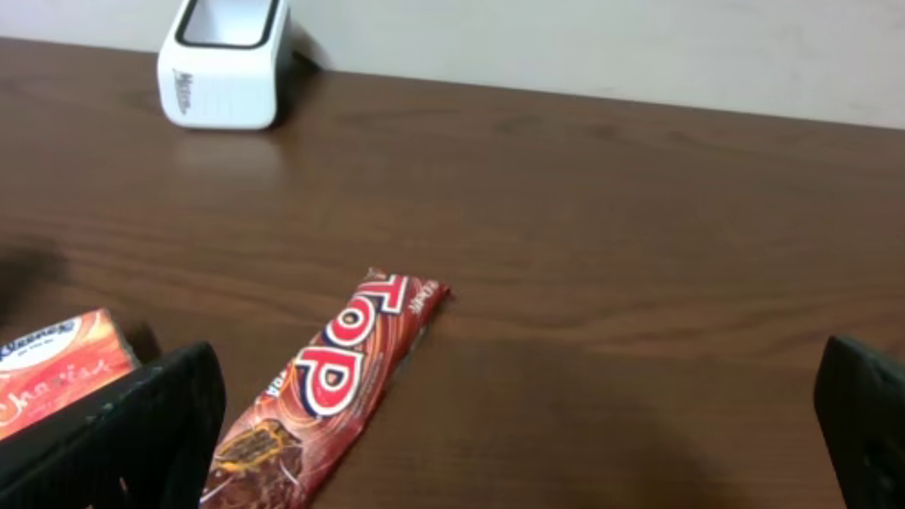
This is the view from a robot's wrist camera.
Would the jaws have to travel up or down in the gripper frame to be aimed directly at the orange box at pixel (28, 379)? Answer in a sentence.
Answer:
You'd move down.
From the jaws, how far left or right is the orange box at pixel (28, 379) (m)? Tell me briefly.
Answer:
Approximately 0.198 meters left.
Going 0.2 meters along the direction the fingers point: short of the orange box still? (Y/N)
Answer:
N
